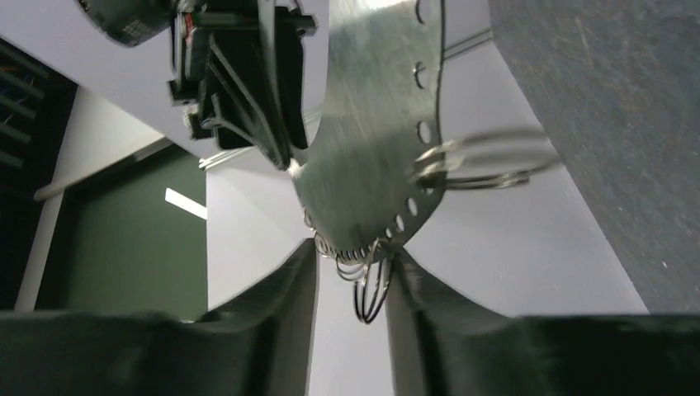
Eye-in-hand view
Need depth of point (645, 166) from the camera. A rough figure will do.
42 cm.

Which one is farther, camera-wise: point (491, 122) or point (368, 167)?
Point (491, 122).

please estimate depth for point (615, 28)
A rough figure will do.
38 cm.

